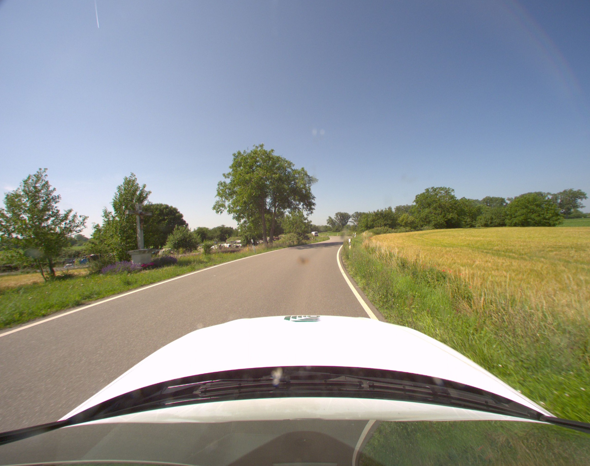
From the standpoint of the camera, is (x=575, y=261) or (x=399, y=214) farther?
(x=399, y=214)

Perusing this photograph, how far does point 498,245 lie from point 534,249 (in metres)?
4.07

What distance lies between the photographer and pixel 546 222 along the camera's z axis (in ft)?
198

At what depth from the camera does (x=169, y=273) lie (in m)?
8.77

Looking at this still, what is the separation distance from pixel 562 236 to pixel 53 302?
41790 mm

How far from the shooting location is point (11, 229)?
33.3 ft

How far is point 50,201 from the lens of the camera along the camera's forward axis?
1090 cm

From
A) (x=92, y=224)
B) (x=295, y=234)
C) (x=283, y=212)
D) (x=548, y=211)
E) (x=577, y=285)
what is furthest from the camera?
(x=548, y=211)

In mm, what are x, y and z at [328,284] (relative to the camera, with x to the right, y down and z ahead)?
(857, 1531, 6508)

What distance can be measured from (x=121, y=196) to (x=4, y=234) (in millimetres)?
4778

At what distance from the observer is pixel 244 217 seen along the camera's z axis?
28240 mm

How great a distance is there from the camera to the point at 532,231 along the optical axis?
3792 cm

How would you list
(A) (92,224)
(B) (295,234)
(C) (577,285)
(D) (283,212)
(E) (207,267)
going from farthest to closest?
(B) (295,234) > (D) (283,212) > (A) (92,224) > (E) (207,267) > (C) (577,285)

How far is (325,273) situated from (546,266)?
946cm

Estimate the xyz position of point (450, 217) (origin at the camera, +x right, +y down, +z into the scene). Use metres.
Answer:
(42.47, -3.95, 61.89)

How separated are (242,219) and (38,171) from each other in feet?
60.5

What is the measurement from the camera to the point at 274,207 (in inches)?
1094

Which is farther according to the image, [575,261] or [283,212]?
[283,212]

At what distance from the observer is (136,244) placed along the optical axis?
12.8 m

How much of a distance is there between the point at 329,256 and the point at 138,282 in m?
9.98

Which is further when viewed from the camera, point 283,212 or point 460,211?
point 460,211

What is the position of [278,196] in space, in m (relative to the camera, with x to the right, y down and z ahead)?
(-2.58, -4.46, 28.03)

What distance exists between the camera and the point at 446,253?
14743mm
